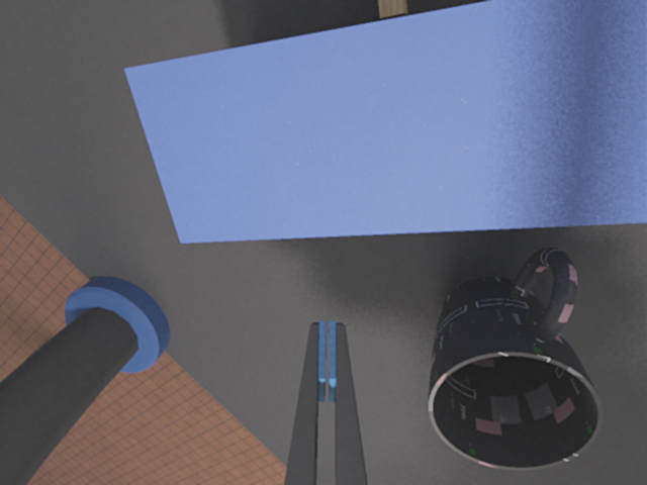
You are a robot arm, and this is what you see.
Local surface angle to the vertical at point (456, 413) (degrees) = 3
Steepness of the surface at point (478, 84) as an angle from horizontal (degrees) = 0
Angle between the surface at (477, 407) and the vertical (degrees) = 5
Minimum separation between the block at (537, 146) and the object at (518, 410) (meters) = 0.046
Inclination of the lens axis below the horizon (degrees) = 61
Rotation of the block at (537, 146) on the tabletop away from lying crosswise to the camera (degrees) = 9
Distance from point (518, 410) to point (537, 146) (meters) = 0.193
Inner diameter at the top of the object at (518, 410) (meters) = 0.076
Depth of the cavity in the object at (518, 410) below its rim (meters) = 0.078
